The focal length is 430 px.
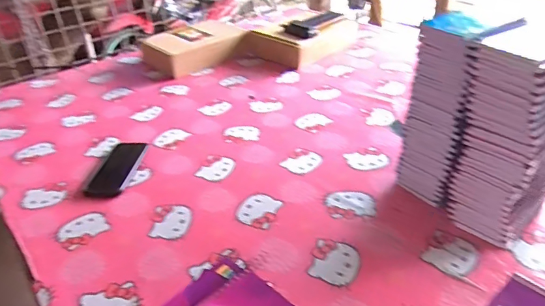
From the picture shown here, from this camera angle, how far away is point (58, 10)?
1.237 m

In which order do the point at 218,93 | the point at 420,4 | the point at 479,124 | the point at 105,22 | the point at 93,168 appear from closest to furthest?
the point at 479,124
the point at 93,168
the point at 218,93
the point at 105,22
the point at 420,4

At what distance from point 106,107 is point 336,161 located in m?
0.621

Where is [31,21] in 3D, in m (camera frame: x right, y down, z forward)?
(-0.671, -0.368, 1.207)

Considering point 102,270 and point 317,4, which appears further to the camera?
point 317,4

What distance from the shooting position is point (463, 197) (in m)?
0.650

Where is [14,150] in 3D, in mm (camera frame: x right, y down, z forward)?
(-561, -6, 942)

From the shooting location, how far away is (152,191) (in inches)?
30.89

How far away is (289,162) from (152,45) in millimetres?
614

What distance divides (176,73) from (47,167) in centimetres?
46.6

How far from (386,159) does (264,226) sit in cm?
28.3

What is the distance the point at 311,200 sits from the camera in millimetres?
744

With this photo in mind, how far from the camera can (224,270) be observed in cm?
46.9

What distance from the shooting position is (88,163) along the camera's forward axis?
869mm

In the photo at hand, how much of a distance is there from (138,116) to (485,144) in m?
0.751

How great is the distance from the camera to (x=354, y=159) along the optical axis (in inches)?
32.78

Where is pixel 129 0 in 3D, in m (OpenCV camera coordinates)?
(-0.487, -0.520, 1.474)

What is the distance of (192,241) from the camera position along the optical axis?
0.682m

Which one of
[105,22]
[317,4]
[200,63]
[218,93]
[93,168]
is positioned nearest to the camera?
[93,168]

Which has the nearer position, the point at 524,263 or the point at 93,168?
the point at 524,263

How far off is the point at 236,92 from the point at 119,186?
0.432 metres

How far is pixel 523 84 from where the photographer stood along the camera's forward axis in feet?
1.678

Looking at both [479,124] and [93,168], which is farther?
[93,168]
